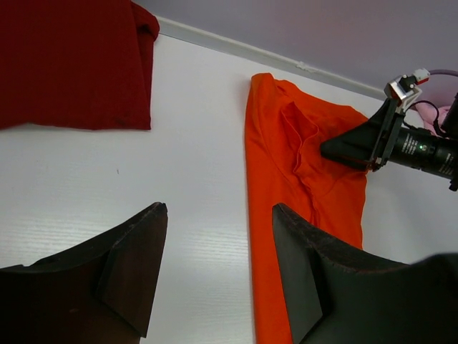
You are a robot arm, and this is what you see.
Prompt: Sideways move to line up with the cloth at (76, 57), please. (Unit: inches) Round it.
Response: 8 inches to the left

Prompt: Given the gripper's current pointing direction, how far ahead of the fingertips is the cloth at (76, 57), in inches? Round it.
Response: 10 inches

